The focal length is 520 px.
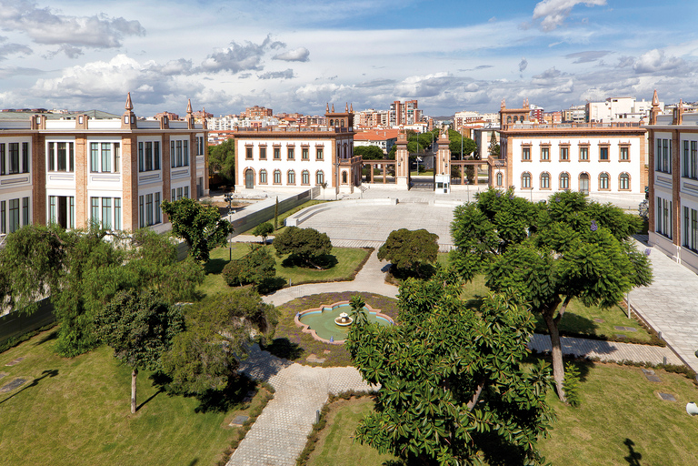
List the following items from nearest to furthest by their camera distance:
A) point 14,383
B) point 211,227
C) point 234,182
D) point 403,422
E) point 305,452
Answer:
1. point 403,422
2. point 305,452
3. point 14,383
4. point 211,227
5. point 234,182

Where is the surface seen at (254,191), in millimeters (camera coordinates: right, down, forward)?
(-13421, -5900, 73938)

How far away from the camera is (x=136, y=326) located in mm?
17906

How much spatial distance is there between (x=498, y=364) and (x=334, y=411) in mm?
8626

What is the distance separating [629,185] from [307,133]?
42.5m

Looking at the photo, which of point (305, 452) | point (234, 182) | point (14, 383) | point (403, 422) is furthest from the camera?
point (234, 182)

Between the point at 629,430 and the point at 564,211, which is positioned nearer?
the point at 629,430

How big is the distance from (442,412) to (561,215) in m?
12.3

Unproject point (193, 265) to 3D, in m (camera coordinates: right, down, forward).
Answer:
(-7.08, 1.47, 23.53)

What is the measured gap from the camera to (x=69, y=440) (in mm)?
17031

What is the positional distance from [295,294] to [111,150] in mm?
17059

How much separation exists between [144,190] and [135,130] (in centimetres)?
441

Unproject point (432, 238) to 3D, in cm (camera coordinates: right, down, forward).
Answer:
(522, 37, 3253)

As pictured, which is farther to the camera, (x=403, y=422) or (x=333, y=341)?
(x=333, y=341)

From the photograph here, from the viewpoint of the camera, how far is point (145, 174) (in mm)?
37750

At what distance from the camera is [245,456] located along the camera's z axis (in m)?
16.0

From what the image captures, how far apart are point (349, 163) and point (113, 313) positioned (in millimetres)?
56693

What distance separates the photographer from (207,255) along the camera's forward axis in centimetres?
3312

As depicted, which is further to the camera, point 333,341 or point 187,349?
point 333,341

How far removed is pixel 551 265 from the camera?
1642cm

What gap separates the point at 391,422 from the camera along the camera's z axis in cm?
1133

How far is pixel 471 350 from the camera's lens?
458 inches

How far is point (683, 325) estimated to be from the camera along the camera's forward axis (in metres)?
24.5
